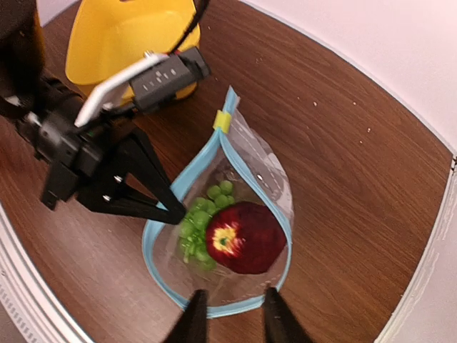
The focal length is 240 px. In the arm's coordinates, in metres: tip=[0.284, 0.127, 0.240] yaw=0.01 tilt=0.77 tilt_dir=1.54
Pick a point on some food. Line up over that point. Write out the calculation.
Food: pixel (245, 234)
Going straight down, the gripper lands at: (228, 270)
Error right in the image ≈ 0.011 m
Error up in the image ≈ 0.036 m
Image right, in the arm's axes = (cos(yaw), sin(yaw)) = (cos(0.01), sin(0.01)) = (1.000, 0.010)
Image up, in the arm's axes = (-sin(yaw), cos(yaw)) = (-0.010, 1.000)
Move = error right × image right + error up × image up = 0.011 × (1.000, 0.010) + 0.036 × (-0.010, 1.000) = (0.011, 0.036) m
Target = tip + move = (0.284, 0.127) + (0.011, 0.036) = (0.295, 0.163) m
Length of the move = √(0.011² + 0.036²) = 0.038 m
Lined up before moving (within 0.02 m)? 0.038 ≥ 0.02, so no
